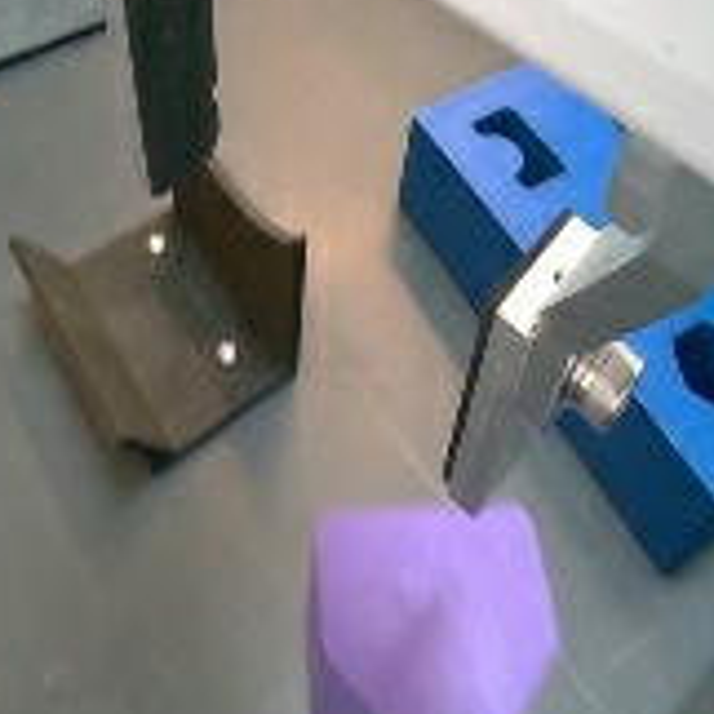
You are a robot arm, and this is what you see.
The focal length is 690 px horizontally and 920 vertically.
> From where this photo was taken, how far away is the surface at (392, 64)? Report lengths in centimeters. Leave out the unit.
53.3
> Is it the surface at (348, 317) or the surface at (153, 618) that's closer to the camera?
surface at (153, 618)
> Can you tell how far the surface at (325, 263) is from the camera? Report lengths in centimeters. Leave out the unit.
42.2
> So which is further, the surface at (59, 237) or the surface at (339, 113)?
surface at (339, 113)
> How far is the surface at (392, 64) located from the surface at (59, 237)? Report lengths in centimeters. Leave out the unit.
26.4
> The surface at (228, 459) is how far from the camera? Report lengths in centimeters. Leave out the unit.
34.4
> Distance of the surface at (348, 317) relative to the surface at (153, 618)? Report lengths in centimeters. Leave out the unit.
17.1
